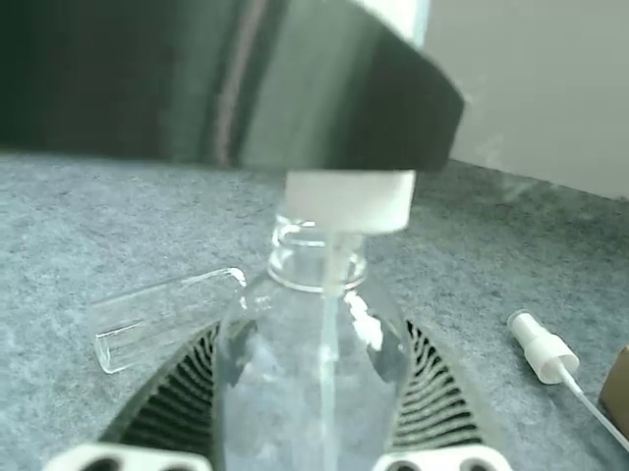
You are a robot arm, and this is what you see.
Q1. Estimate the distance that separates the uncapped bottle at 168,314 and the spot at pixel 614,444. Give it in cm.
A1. Looks like 26.2 centimetres.

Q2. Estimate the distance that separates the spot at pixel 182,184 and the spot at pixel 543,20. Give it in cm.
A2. Looks like 35.7 centimetres.

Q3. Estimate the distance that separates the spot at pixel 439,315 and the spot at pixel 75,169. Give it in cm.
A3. Looks like 39.3 centimetres.

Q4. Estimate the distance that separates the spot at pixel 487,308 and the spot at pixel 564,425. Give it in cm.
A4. Looks like 8.6 centimetres.

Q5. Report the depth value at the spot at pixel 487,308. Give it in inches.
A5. That's 11.7 inches.

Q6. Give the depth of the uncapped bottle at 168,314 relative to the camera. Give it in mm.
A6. I'd say 291 millimetres.

